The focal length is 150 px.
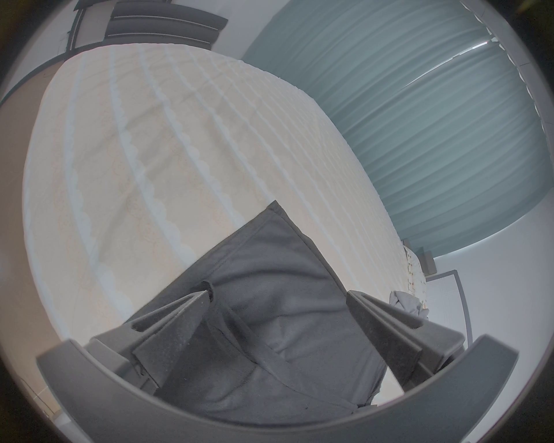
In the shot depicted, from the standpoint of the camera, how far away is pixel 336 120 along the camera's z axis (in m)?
1.202

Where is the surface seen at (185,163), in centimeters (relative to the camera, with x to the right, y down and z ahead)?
(-11.6, -7.6, 16.9)

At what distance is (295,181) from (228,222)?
0.184 m

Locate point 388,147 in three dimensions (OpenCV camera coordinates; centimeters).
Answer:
(100.9, -67.0, 106.2)

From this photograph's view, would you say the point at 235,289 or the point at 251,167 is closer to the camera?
the point at 235,289

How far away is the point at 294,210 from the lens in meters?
0.270

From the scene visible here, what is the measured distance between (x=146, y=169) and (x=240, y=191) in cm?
12.4

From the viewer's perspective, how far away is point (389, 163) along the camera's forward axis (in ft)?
3.676

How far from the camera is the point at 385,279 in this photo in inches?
19.20

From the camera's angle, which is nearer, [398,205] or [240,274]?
[240,274]

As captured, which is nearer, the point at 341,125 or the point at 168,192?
the point at 168,192

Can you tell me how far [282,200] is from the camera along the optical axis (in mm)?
261

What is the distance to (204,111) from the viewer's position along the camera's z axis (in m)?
0.218

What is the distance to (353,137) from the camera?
3.917 feet

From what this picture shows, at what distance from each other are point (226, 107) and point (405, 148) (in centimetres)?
149.3

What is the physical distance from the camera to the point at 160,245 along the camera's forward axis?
4.87 inches

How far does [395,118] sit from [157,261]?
1.675m

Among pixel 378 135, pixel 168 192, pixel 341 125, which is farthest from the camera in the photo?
pixel 341 125

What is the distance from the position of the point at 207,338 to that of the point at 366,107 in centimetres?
168.0

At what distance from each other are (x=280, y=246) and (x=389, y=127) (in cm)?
151.7

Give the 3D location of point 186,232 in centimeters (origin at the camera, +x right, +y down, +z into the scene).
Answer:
(-9.4, 1.1, 14.5)

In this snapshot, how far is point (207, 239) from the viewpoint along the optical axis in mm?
157

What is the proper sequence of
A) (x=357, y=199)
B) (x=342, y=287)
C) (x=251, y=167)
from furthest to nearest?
(x=357, y=199), (x=342, y=287), (x=251, y=167)
